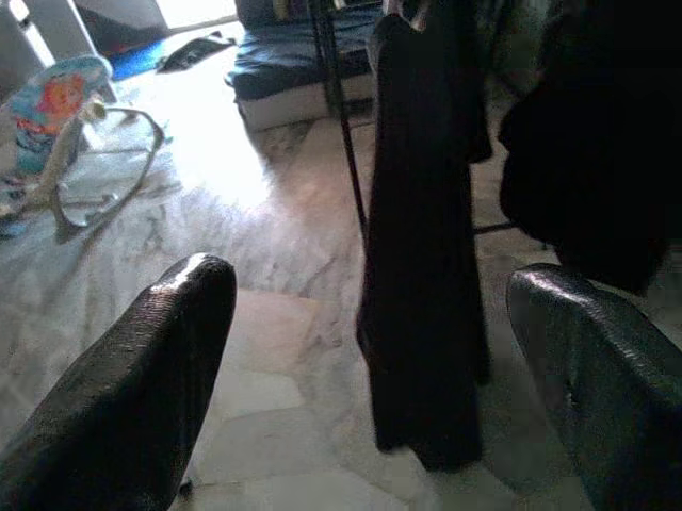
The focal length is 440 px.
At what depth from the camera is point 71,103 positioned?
1307 millimetres

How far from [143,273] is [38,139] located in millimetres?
628

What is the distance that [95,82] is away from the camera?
4.274 ft

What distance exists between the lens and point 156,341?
0.06 m

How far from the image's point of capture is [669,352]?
61mm

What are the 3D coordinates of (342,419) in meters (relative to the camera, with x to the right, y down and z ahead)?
(0.001, 0.284, 0.743)

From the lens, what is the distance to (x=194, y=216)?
3.934 feet

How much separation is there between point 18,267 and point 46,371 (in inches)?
16.39

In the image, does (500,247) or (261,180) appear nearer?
(500,247)

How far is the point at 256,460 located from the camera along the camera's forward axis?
2.357 ft

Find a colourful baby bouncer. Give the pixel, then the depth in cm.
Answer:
[64,105], 131.1 cm

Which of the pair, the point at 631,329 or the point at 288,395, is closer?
the point at 631,329

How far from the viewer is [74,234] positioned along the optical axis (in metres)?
1.16

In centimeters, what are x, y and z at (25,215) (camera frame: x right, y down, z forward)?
(-98.7, -13.0, 132.5)

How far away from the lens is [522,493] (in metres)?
0.63

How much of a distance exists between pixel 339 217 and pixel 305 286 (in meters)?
0.23

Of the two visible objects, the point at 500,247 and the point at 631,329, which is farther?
the point at 500,247

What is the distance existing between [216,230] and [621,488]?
114.7 centimetres
